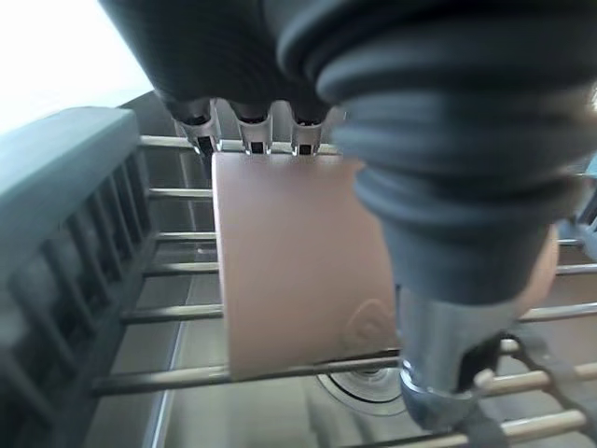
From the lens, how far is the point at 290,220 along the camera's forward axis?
0.324ft

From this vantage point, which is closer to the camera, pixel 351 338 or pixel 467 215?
pixel 467 215

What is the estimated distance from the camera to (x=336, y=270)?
97mm

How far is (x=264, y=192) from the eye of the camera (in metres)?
0.102

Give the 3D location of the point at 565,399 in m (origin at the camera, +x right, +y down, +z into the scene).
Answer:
(0.108, 0.065, 0.119)

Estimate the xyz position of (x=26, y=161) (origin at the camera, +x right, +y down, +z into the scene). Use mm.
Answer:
(-88, -25, 92)

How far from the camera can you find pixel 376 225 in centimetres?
10.4

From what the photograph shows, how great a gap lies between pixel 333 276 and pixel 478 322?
0.044 m

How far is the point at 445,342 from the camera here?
0.068 meters

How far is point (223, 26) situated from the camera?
2.63 inches

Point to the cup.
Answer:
(298, 262)

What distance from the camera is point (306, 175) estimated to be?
10.7cm

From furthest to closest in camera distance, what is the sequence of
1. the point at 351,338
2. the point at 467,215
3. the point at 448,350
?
the point at 351,338 → the point at 448,350 → the point at 467,215

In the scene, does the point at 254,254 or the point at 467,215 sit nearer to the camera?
the point at 467,215

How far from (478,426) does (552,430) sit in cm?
3.4

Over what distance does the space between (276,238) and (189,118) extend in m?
0.055

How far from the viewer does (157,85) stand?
0.084 metres

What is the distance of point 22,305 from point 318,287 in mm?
87
